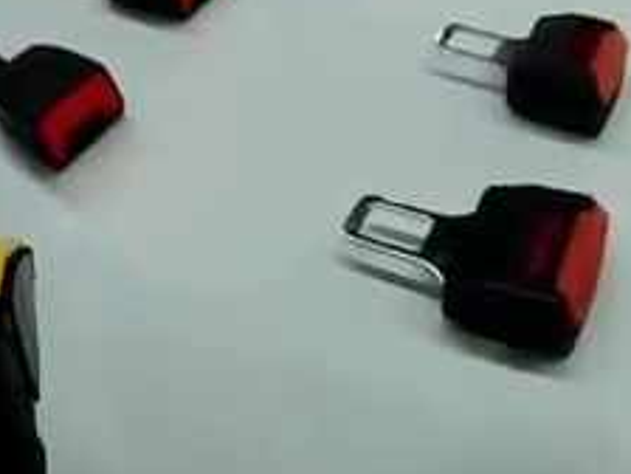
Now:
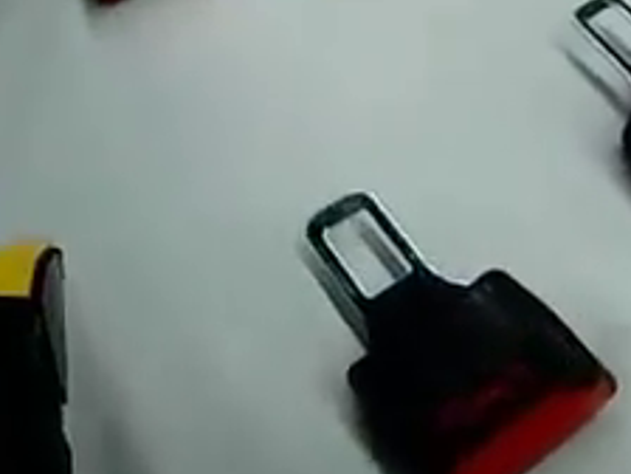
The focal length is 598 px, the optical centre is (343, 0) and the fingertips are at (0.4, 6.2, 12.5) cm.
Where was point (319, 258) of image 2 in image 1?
[368, 245]
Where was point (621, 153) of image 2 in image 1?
[511, 112]
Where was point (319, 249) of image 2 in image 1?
[365, 240]
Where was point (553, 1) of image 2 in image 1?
[409, 44]
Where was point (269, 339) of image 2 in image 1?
[361, 322]
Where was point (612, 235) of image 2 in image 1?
[536, 155]
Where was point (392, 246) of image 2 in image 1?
[411, 214]
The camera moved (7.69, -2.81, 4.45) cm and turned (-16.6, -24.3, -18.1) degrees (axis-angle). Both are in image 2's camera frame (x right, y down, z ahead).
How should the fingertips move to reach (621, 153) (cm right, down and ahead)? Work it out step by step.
Same point in image 1: (511, 112)
Lens distortion: too large to triangulate
Depth by eye ≈ 16.2 cm
Right of the camera ≈ 8.4 cm
Down from the camera ≈ 4.6 cm
From the fingertips = (right, down, depth) - fingertips = (8.4, 4.6, 16.2) - (0.4, 6.2, 12.5) = (8.0, -1.6, 3.7) cm
Would the fingertips close on that exact spot? no
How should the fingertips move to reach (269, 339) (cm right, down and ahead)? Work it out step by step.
Same point in image 1: (361, 322)
Lens distortion: large, but it mostly cancels out here
Without the rotation = (361, 322) rotated by (16.6, 24.3, 18.1) degrees = (539, 168)
Parallax in x = 539 - 269 = 270 px
Pixels from centre = 539 - 343 = 196 px
Depth = (focal length · move right - pixels from centre · move ahead) / parallax = (598 · 7.69 - 196 · 4.45) / 270 = (4598.62 - 872.2) / 270 = 3726.42 / 270 = 13.8 cm
Right of the camera ≈ -2.0 cm
Down from the camera ≈ 8.9 cm
From the fingertips = (right, down, depth) - fingertips = (-2.0, 8.9, 13.8) - (0.4, 6.2, 12.5) = (-2.4, 2.7, 1.3) cm
Would the fingertips close on that exact spot? no
